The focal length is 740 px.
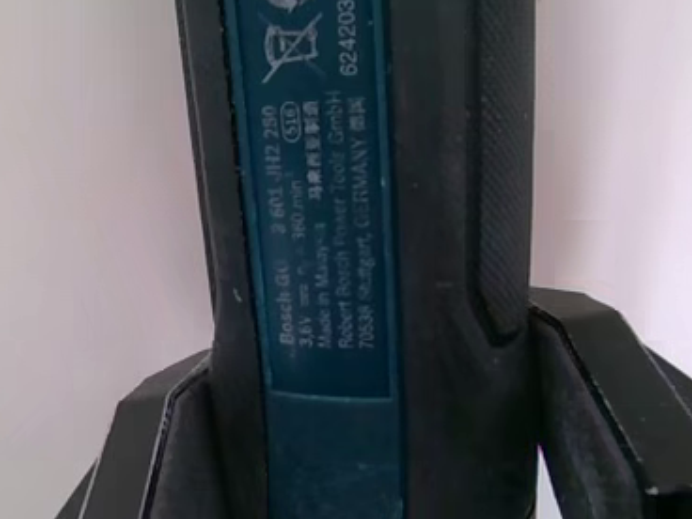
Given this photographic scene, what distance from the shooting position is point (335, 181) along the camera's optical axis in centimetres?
6.7

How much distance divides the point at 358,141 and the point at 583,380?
0.03m

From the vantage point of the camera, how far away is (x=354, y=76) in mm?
65

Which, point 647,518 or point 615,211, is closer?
point 647,518

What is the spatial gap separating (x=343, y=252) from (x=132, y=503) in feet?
0.10

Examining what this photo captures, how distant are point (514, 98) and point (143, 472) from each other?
50 millimetres

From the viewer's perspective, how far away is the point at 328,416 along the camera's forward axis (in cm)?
7.3

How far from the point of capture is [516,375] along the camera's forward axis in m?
0.08

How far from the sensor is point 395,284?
0.224ft

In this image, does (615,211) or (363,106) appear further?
(615,211)

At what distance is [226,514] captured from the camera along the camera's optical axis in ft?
0.27

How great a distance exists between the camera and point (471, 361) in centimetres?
7.2

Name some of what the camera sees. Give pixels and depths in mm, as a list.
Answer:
- electric screwdriver (361,234): 68 mm

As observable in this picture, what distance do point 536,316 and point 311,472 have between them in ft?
0.10

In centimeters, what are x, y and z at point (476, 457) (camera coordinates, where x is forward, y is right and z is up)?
(7.6, 1.4, -2.1)

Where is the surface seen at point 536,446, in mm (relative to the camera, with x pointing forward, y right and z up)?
(84, 22, -22)

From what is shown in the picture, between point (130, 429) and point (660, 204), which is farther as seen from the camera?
point (660, 204)

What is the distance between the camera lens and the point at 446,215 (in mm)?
68
